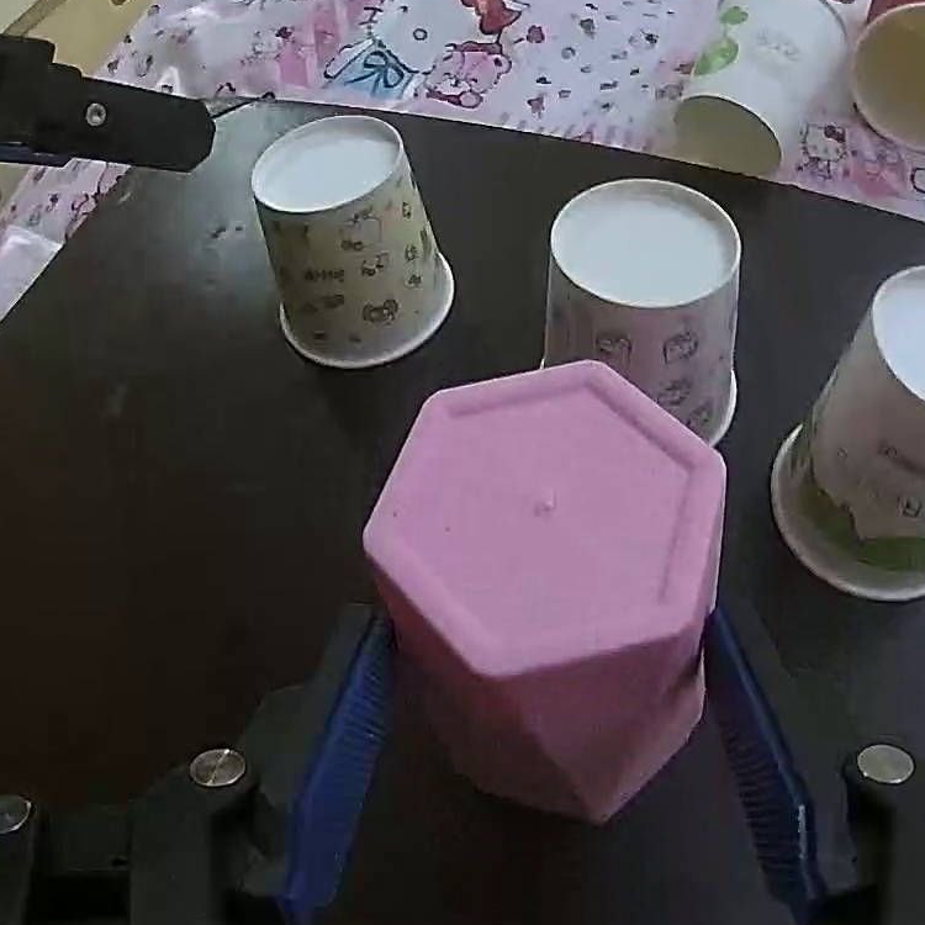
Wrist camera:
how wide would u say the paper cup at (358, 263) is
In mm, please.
56 mm
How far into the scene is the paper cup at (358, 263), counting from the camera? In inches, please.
9.5 in
